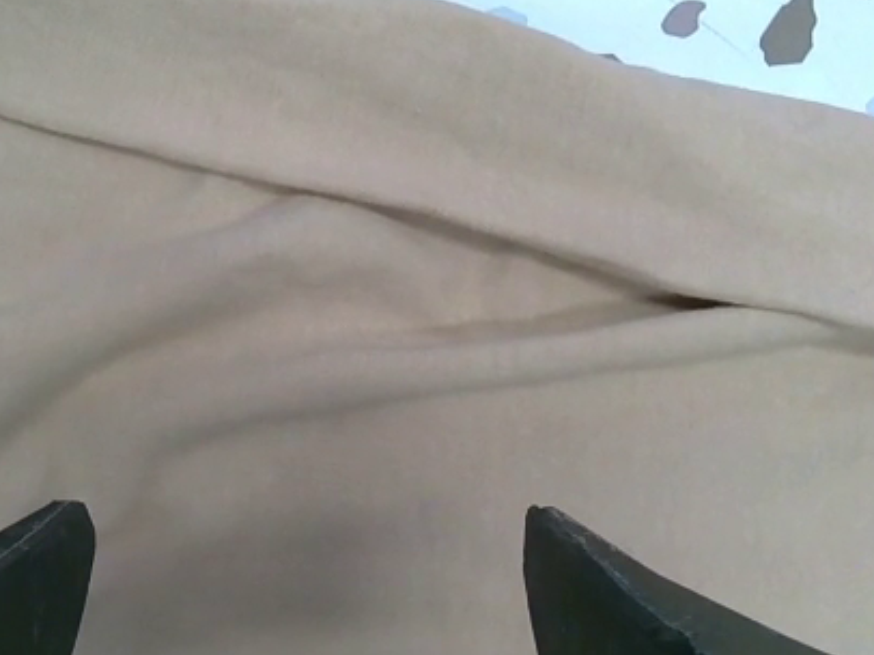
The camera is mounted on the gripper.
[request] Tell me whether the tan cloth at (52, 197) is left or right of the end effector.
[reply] left
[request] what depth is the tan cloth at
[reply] 19 centimeters
